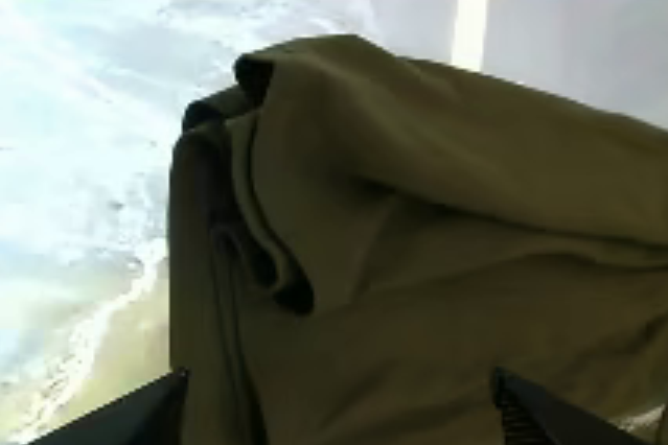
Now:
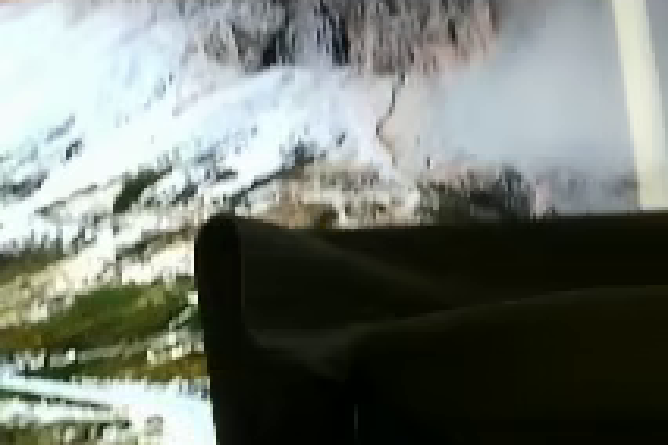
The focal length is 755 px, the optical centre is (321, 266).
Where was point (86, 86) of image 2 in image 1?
out of view
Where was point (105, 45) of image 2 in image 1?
out of view
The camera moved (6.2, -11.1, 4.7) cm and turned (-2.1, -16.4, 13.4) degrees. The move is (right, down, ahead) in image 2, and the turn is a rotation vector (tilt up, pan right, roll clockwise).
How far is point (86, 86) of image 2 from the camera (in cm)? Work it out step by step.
Match in image 1: out of view, so can't triangulate
Depth by eye ≈ 27.9 cm
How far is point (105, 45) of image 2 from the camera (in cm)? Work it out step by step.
Match in image 1: out of view, so can't triangulate
Depth by eye ≈ 28.2 cm
